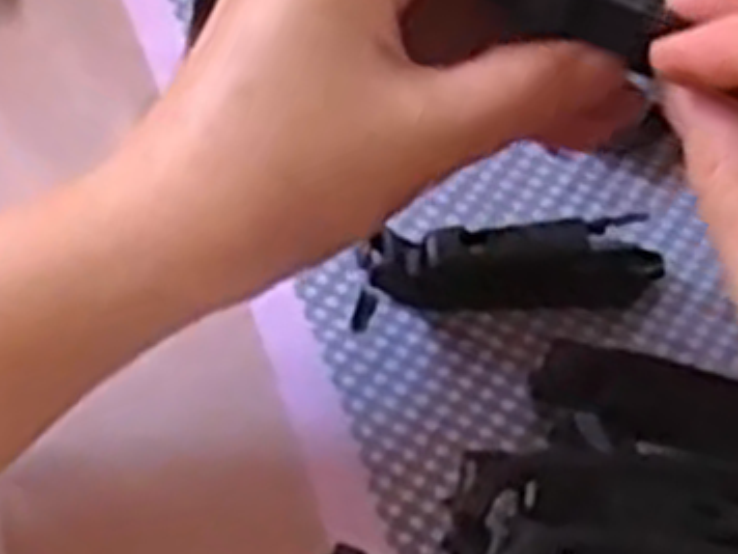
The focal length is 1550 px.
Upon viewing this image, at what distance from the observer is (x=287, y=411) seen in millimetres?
373

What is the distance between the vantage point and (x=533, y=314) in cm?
38.6

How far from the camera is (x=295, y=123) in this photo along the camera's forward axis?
29.9cm

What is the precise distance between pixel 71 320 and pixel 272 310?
0.093 meters

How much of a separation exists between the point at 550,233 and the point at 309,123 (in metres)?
0.098

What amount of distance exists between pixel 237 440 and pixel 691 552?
108 mm

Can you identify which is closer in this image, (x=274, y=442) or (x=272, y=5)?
(x=272, y=5)

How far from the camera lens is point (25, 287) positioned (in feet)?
0.961

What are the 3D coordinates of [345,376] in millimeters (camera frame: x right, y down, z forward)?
(-6, 24, 377)

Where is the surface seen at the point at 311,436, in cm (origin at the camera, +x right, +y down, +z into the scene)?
(-1.4, 3.8, 37.1)

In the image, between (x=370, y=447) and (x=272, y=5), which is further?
(x=370, y=447)

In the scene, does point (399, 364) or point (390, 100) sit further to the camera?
point (399, 364)

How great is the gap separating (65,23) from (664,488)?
0.662 ft

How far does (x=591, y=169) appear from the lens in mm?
411

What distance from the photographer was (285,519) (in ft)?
1.183

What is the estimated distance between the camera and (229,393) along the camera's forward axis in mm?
377

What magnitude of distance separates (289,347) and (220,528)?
48 millimetres

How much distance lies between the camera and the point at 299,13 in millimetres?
303

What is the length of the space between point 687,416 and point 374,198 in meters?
0.110

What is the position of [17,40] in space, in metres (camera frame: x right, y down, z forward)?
(-0.096, -0.065, 0.415)

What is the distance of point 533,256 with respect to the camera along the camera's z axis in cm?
37.9
